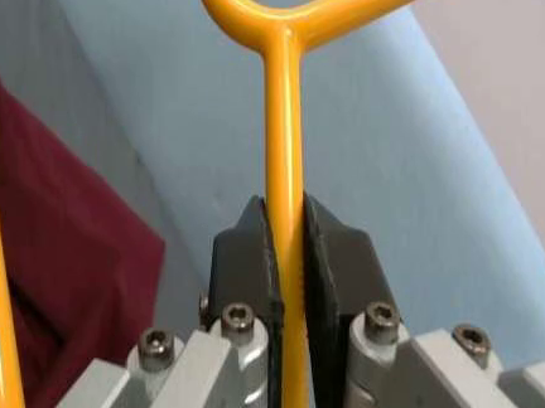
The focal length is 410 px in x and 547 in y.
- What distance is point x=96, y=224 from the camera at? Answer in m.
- 0.355 meters
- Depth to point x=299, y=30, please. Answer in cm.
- 13.4 centimeters
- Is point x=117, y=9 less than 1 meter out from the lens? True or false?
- True
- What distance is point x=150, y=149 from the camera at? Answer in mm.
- 607 millimeters
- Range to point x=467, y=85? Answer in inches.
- 22.6 inches
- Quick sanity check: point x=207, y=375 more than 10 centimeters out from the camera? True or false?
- False
